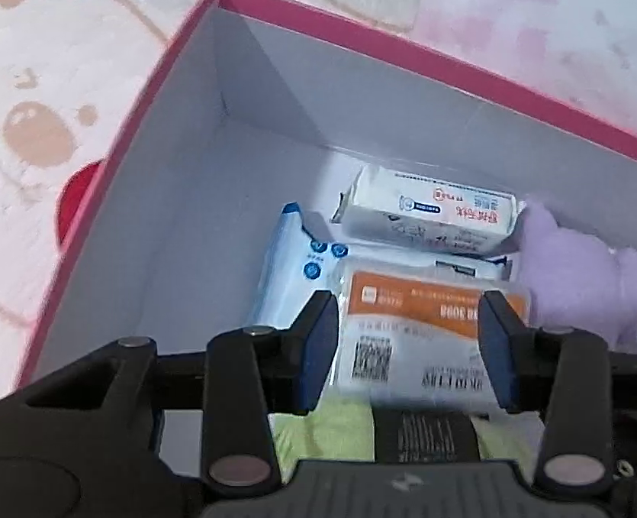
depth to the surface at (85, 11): 30.7 centimetres.
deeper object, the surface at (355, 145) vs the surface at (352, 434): The surface at (355, 145).
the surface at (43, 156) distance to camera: 28.6 centimetres.
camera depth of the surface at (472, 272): 27.0 centimetres.
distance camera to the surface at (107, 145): 29.1 centimetres.
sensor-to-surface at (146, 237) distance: 24.4 centimetres.
